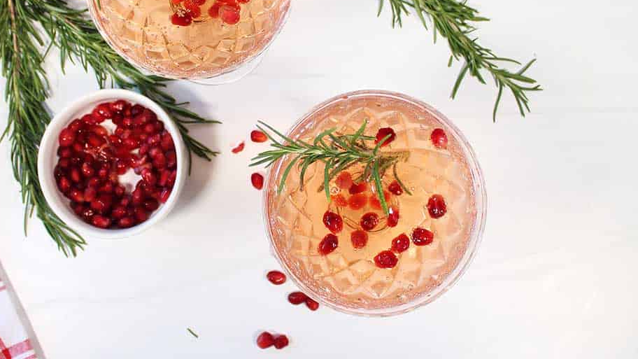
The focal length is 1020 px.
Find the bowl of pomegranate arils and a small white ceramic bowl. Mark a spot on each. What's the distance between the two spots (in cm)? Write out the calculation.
Bowl of pomegranate arils: pixel (112, 164), depth ≈ 54.3 cm
Small white ceramic bowl: pixel (53, 157), depth ≈ 53.7 cm
Difference in the image plane ≈ 3.1 cm
Depth difference = 54.3 − 53.7 = 0.6 cm
Total distance = √(difference in the image plane² + depth difference²) = √(3.1² + 0.6²) = 3.2 cm
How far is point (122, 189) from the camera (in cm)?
54.2
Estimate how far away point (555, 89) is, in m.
0.54
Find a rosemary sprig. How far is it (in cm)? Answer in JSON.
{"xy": [28, 77], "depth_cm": 55.1}
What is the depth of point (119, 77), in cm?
54.8
